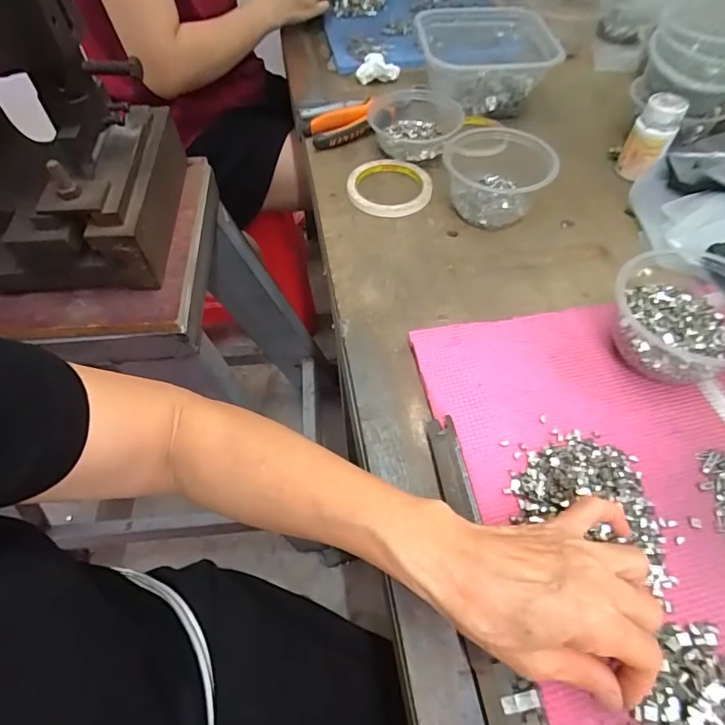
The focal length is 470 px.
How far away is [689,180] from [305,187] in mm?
603

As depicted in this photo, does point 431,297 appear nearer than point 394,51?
Yes

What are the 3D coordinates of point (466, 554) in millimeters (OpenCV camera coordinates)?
(56, 103, 254)

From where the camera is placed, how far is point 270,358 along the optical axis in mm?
1083

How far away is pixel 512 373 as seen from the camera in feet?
1.298

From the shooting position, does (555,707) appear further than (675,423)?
No

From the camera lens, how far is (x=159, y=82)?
746 millimetres

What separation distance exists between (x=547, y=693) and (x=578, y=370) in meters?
0.237

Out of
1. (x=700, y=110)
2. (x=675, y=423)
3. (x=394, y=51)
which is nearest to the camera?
(x=675, y=423)

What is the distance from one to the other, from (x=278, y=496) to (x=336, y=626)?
28.4 centimetres

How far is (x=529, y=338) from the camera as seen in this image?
1.368ft

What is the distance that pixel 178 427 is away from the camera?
30.4 centimetres

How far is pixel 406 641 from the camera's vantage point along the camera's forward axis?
11.60 inches

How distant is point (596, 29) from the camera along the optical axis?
723 millimetres

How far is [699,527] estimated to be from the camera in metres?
0.321

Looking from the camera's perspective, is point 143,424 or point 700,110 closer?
point 143,424

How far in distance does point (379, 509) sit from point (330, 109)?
1.780 feet

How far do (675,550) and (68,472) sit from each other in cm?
37.4

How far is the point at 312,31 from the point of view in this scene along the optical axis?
76.7 centimetres

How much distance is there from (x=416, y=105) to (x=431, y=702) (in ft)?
2.022

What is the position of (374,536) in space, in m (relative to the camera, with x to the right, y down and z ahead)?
(0.007, 0.097, 0.263)

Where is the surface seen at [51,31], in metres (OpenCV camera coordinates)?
(-0.255, -0.272, 0.387)

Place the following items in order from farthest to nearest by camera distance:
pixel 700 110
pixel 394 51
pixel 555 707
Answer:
pixel 394 51 → pixel 700 110 → pixel 555 707
